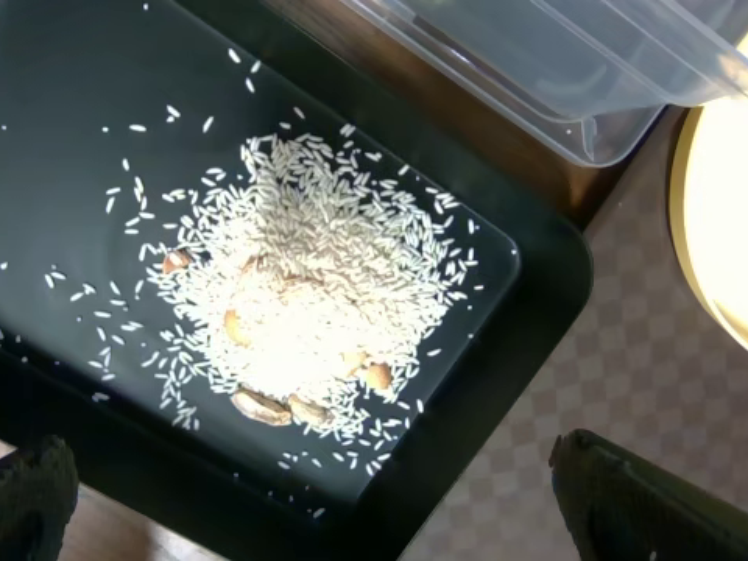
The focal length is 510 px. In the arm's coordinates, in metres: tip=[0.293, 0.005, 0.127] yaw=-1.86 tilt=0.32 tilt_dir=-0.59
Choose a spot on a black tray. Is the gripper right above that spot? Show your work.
Black tray: pixel (45, 86)
Going straight down, the gripper lands at: (280, 314)
Gap right in the picture ≈ -0.096 m
Gap up in the picture ≈ 0.095 m
Picture right, in the arm's axes = (cos(yaw), sin(yaw)) = (cos(-1.86), sin(-1.86)) = (-0.285, -0.958)
Picture up, in the arm's axes = (-sin(yaw), cos(yaw)) = (0.958, -0.285)
Move = gap right * picture right + gap up * picture up = -0.096 * (-0.285, -0.958) + 0.095 * (0.958, -0.285) = (0.118, 0.065) m
Goal = tip + move = (0.293, 0.005) + (0.118, 0.065) = (0.411, 0.070) m
Distance to move = sqrt(0.118^2 + 0.065^2) = 0.135 m
Lined up (within 0.02 m)? 0.135 >= 0.02, so no
